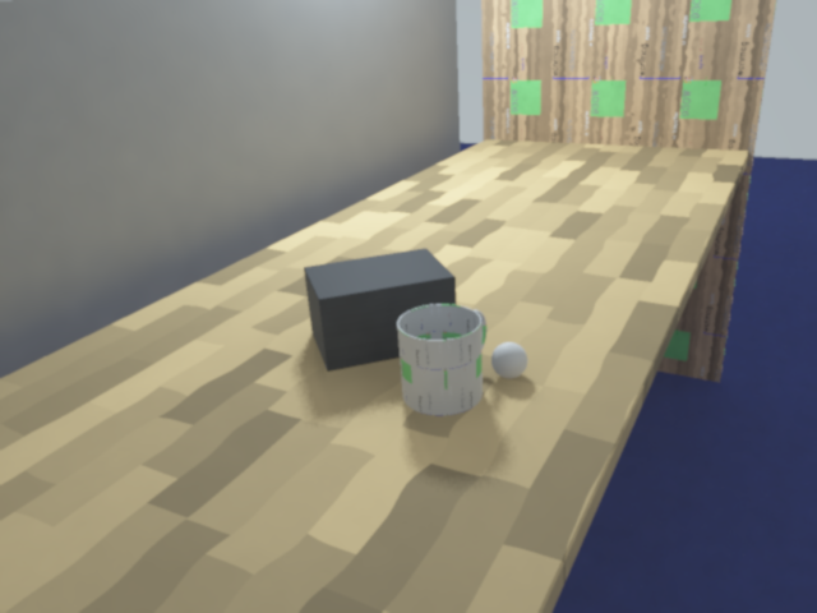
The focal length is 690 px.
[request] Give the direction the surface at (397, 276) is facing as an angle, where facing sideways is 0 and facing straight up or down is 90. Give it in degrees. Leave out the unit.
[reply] 90
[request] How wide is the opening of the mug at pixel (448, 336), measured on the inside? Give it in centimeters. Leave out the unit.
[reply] 9.1
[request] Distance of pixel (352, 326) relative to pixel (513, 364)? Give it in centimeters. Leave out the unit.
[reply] 20.2
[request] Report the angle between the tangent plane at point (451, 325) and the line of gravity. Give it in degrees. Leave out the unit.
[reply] 0
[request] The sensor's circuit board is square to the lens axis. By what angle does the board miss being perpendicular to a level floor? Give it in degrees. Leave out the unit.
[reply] 24
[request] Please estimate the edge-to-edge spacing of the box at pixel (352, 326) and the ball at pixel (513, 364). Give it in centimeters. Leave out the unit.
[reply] 7.8
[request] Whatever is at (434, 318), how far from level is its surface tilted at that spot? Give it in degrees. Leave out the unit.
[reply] 90
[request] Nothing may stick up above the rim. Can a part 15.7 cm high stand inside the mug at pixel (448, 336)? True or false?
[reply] false
